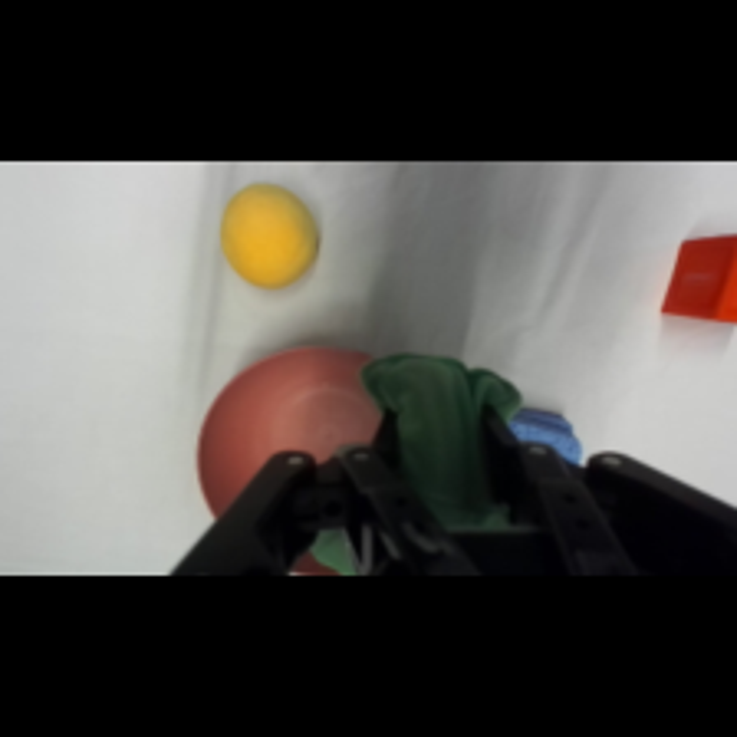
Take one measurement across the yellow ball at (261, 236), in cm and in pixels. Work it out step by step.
Physical size ≈ 6.1 cm
Endpoints: (222, 236), (317, 236)
Apparent size = 317 - 222 = 95 px
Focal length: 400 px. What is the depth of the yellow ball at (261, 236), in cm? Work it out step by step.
Depth = focal length · physical size / apparent size = 400 · 6.1 / 95 = 25.7 cm
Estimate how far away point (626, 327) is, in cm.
32.2
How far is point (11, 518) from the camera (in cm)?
35.4
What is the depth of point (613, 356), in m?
0.327
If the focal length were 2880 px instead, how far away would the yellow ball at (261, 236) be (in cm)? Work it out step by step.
Depth = focal length · physical size / apparent size = 2880 · 6.1 / 95 = 184.9 cm
